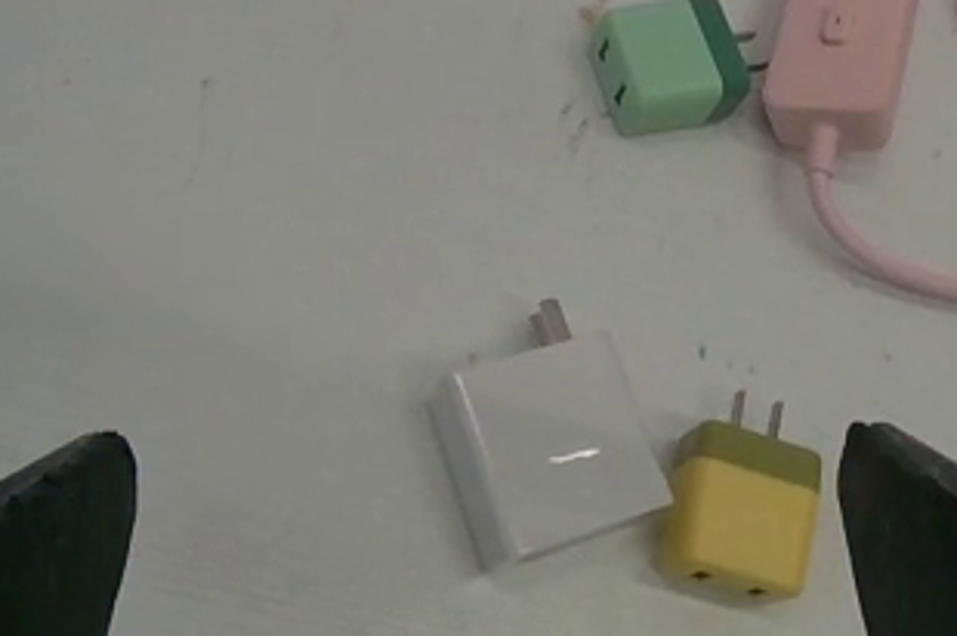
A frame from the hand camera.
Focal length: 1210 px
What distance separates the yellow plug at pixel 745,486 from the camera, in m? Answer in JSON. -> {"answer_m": 0.353}
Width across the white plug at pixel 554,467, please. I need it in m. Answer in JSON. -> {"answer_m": 0.057}
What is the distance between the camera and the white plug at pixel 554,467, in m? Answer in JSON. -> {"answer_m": 0.339}
